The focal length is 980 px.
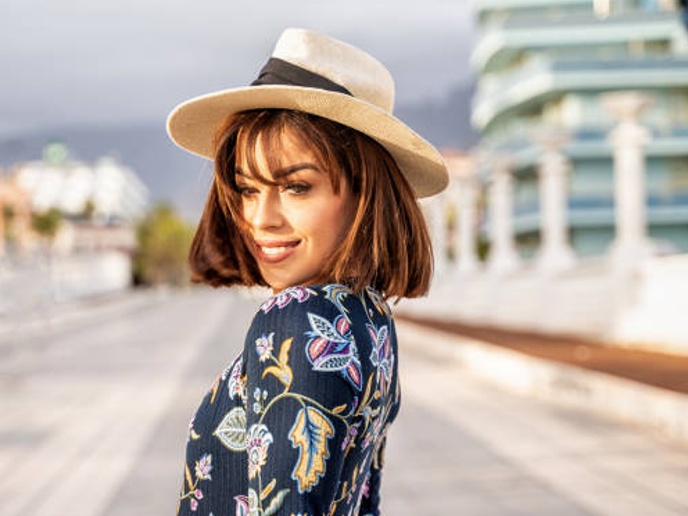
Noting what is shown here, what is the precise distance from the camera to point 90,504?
571 centimetres

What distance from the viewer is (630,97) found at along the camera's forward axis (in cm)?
1607

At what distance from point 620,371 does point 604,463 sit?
12.6 ft

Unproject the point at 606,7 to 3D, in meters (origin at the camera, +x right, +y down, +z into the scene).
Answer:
(15.41, -14.68, 57.51)

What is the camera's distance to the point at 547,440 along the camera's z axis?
315 inches

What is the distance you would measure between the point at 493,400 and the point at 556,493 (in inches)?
196

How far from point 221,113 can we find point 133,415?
8.30 m

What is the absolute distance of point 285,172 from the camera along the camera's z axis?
4.98ft

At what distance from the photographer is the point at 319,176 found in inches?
60.5

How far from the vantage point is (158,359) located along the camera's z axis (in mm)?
16925

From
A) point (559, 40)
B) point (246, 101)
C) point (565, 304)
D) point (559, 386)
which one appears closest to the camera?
point (246, 101)

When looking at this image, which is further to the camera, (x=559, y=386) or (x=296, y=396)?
(x=559, y=386)

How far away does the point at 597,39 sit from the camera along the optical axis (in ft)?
180

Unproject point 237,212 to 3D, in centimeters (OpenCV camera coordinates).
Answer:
(-18, -8, 163)

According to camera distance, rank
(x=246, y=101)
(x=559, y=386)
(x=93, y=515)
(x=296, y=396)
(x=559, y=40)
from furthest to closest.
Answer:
(x=559, y=40) > (x=559, y=386) > (x=93, y=515) > (x=246, y=101) > (x=296, y=396)

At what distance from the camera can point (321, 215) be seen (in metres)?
1.54

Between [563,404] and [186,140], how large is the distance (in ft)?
29.8

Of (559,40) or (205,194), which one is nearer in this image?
(205,194)

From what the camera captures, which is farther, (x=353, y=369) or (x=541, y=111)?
(x=541, y=111)

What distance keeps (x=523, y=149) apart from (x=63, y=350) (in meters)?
38.3

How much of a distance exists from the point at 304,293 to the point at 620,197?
16.2m

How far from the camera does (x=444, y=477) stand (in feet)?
21.5

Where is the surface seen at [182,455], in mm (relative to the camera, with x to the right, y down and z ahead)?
(-1220, 1492, 7349)
